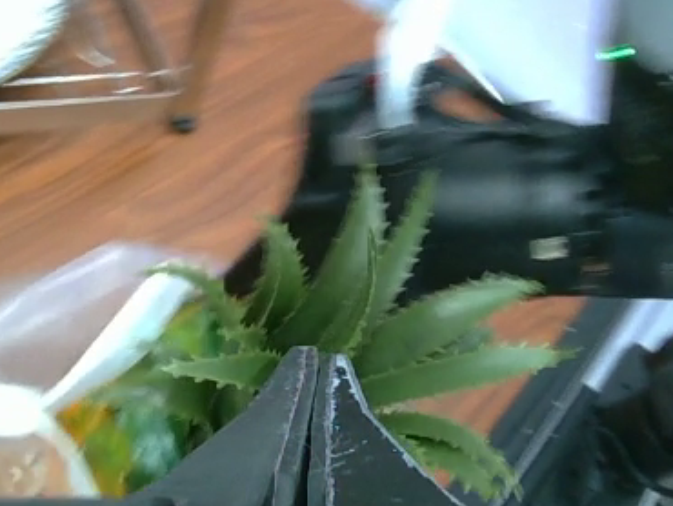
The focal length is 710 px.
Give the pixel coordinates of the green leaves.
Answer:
[366,308]

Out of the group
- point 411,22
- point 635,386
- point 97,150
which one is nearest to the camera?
point 411,22

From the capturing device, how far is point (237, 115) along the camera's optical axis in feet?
1.852

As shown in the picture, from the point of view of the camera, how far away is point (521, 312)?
22.38 inches

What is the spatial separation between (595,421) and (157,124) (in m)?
0.394

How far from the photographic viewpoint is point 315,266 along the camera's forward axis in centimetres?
25.4

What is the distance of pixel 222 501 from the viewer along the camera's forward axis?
7.4 cm

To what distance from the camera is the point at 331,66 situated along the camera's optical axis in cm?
63.8

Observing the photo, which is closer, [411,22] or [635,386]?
[411,22]

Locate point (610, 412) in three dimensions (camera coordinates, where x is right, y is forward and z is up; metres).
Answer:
(0.200, 0.511, -0.116)

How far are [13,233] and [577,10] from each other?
545 mm

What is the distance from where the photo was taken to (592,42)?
0.688 metres

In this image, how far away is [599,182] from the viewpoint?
200 mm

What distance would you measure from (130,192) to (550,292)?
13.51 inches

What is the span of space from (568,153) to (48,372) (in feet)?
1.052

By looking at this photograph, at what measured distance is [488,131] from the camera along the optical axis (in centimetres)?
21.7

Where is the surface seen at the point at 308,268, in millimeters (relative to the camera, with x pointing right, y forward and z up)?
(-10, 256, -5)

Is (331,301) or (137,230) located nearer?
(331,301)
